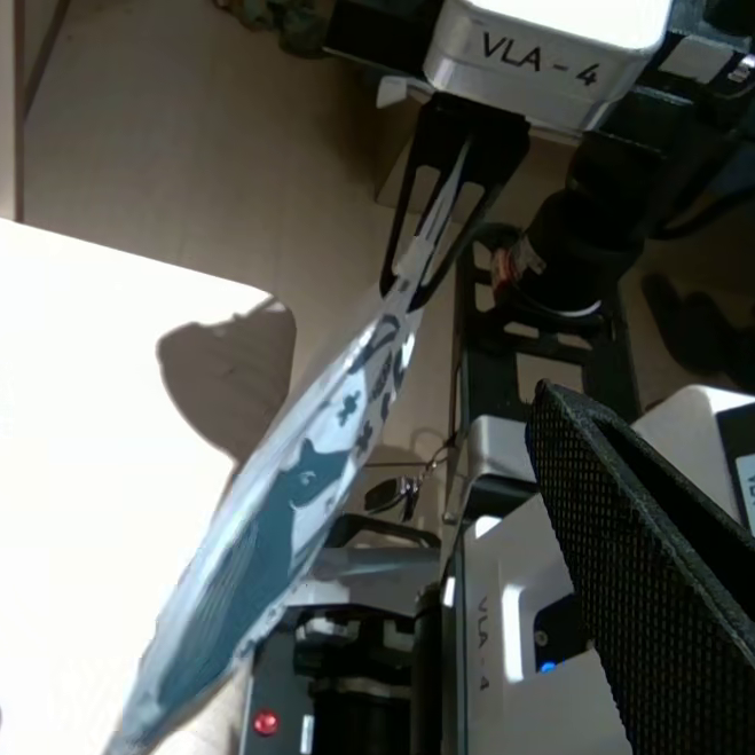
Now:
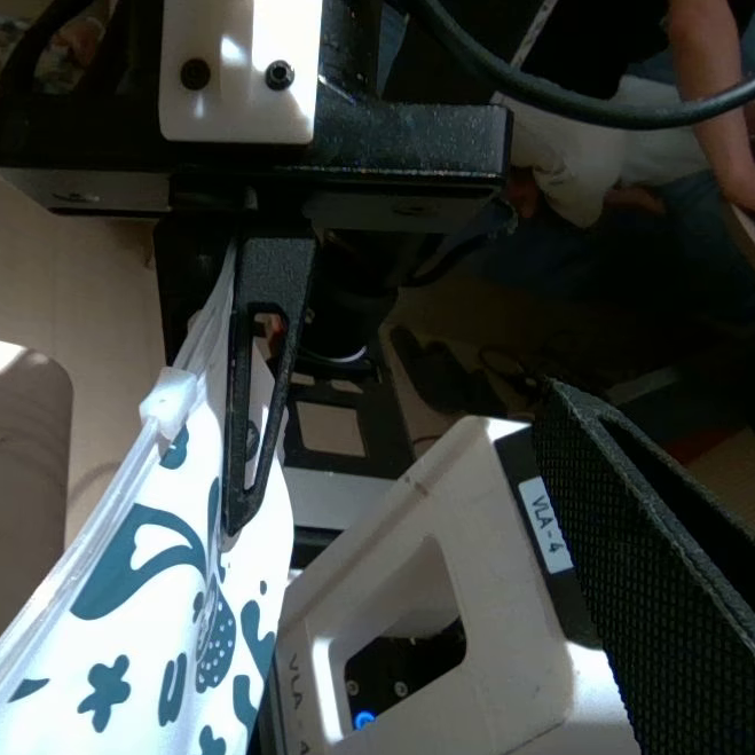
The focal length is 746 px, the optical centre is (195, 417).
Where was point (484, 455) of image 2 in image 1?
[701, 428]
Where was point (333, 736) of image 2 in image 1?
[514, 676]
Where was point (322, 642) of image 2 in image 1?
[513, 589]
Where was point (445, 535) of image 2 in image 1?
hidden
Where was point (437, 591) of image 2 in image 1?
hidden
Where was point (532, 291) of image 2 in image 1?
out of view
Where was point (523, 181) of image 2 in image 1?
out of view
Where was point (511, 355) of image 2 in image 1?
out of view
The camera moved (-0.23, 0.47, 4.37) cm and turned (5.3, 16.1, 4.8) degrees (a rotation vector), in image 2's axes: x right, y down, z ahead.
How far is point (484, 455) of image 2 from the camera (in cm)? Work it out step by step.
Same point in image 1: (701, 428)
Lens distortion: too large to triangulate
Estimated depth ~ 33.0 cm
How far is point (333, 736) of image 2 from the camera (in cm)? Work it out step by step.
Same point in image 1: (514, 676)
Lens distortion: small
Corrected for the turn = (514, 676) rotated by (-5.3, -16.1, -4.8) degrees = (316, 714)
Shift in y = 714 - 736 = -22 px
Pixels from centre = 714 - 417 = 297 px
Depth = (focal length * move down - pixels from centre * move ahead) / shift = (746 * 0.47 - 297 * 4.37) / (-22) = (350.62 - 1297.89) / (-22) = -947.27 / (-22) = 43.1 cm
